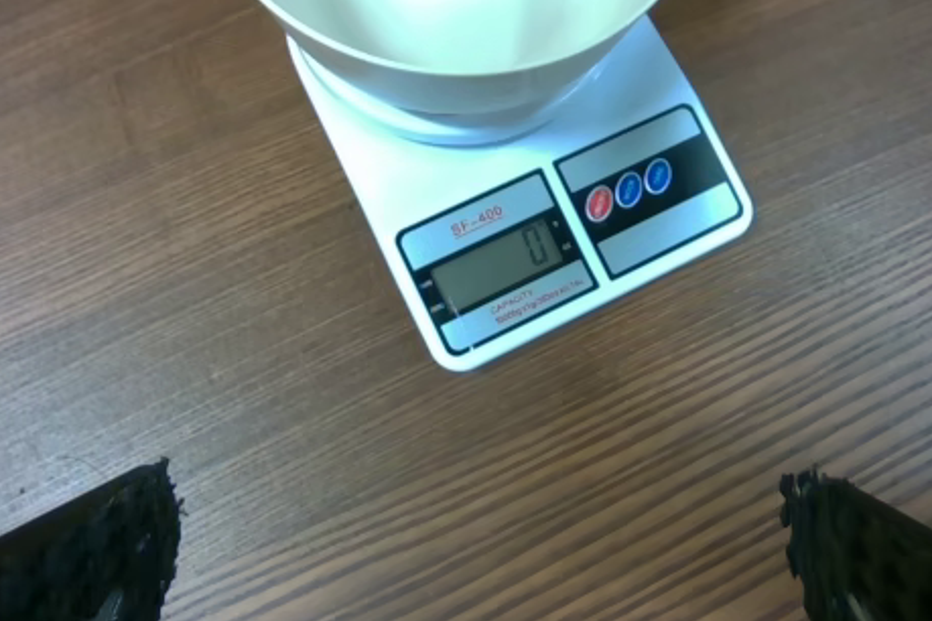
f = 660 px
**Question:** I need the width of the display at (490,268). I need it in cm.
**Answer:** around 2.0 centimetres

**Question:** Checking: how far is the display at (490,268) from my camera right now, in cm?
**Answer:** around 26.8 centimetres

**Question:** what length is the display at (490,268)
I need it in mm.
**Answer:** around 50 millimetres

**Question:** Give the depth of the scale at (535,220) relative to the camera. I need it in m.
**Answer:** around 0.272 metres

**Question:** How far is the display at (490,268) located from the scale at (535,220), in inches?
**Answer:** around 1.1 inches

